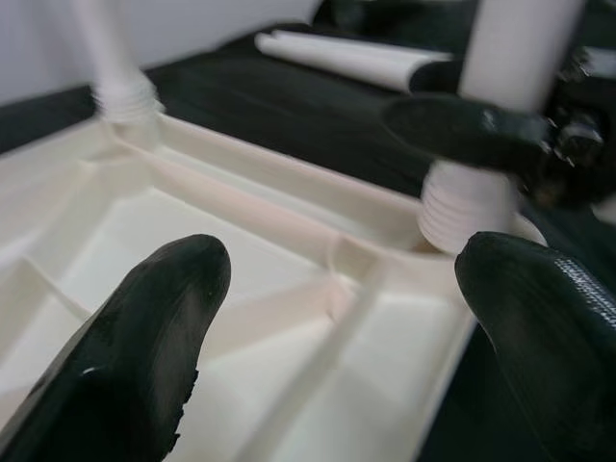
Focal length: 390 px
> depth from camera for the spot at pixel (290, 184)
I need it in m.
It's 0.295m away.
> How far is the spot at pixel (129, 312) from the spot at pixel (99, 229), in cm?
Best guess: 23.7cm.
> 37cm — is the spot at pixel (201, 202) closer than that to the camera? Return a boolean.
True
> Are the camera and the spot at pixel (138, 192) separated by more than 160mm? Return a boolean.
True
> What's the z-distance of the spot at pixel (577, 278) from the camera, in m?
Depth: 0.067m.
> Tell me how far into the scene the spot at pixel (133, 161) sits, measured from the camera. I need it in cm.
29.9cm or so.
